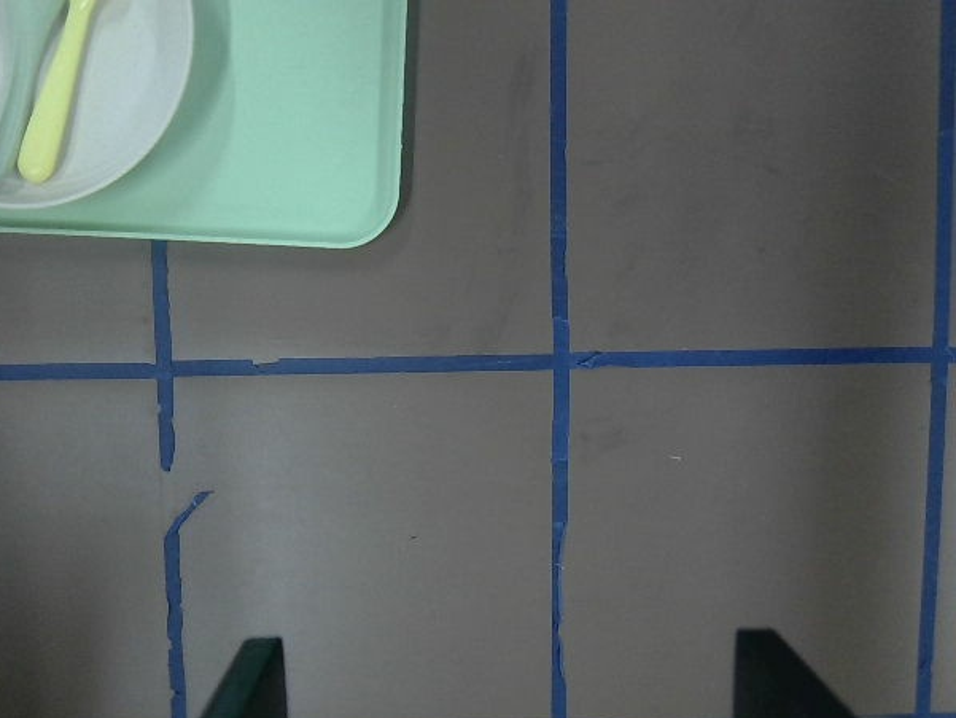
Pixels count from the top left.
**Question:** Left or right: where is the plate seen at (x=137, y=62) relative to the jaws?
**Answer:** left

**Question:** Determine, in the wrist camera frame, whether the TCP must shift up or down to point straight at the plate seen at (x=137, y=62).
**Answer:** up

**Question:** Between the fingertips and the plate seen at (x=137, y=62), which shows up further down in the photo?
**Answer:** the fingertips

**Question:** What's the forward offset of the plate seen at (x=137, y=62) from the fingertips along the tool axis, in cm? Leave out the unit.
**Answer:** 30

